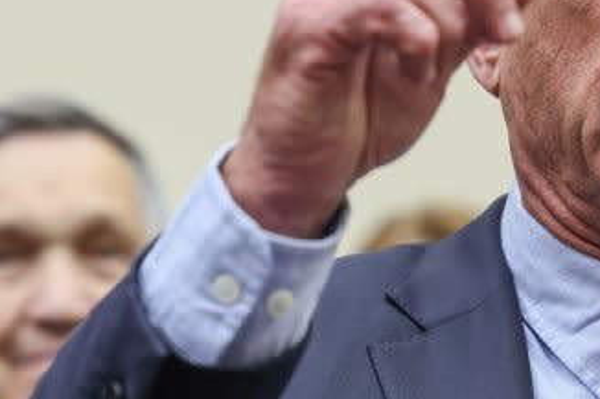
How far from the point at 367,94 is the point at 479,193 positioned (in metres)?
3.88

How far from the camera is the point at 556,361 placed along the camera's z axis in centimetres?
252

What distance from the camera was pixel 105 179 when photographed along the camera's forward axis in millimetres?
4106

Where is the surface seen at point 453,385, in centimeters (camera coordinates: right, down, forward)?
(15, 18, 240)

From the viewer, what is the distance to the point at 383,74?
189 centimetres

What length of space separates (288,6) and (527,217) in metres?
0.85

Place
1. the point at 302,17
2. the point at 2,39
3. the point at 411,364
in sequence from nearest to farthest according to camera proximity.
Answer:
the point at 302,17, the point at 411,364, the point at 2,39

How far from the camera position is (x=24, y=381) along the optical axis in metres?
3.85

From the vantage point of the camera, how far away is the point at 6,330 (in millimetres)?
3908

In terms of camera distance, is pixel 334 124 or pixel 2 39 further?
pixel 2 39

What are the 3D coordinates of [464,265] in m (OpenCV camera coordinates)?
(0.17, 0.07, 2.58)

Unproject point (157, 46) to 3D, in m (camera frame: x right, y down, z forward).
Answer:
(-0.34, -0.37, 5.88)

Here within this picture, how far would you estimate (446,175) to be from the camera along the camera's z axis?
5.80 m

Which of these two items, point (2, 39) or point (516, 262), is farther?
point (2, 39)

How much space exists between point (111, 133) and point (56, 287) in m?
0.41

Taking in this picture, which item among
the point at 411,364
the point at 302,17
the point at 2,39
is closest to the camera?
the point at 302,17

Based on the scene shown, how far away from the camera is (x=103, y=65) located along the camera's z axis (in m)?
5.84

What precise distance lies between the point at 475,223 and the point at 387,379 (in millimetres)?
338

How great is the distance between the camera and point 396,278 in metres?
2.57

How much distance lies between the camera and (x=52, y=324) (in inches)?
152

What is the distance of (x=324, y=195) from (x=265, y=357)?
0.13 m

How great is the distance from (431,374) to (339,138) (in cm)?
61
